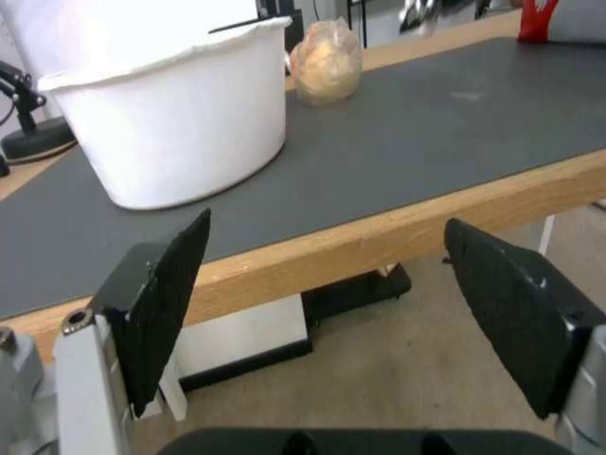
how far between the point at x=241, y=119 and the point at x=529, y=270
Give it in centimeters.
I get 22.7 cm.

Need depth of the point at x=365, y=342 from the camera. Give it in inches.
It's about 44.8 in away.

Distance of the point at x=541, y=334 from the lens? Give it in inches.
About 3.2 in from the camera.

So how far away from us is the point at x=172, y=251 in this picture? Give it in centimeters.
I'd estimate 9.9 cm.

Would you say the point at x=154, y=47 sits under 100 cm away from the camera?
yes

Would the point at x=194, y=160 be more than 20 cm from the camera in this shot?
yes

